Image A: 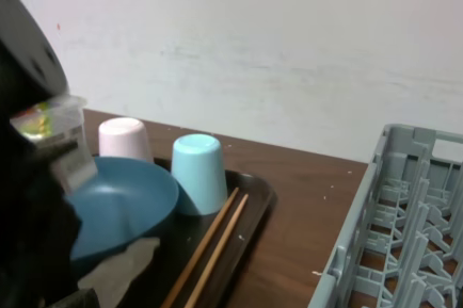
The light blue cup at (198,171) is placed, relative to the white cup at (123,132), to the right in this shot.
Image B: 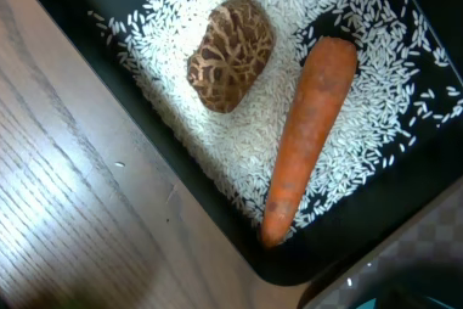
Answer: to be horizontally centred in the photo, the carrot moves left.
